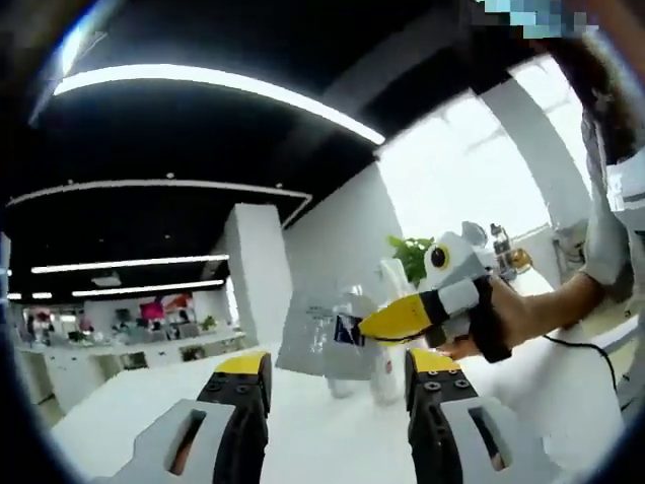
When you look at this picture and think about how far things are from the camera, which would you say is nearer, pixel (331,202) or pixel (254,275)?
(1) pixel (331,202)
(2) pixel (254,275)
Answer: 2
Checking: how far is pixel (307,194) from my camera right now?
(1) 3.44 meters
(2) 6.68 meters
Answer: 1
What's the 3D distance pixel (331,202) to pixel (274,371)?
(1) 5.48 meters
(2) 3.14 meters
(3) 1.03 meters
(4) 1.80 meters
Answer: 2
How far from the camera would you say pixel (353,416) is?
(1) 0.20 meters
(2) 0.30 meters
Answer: 1
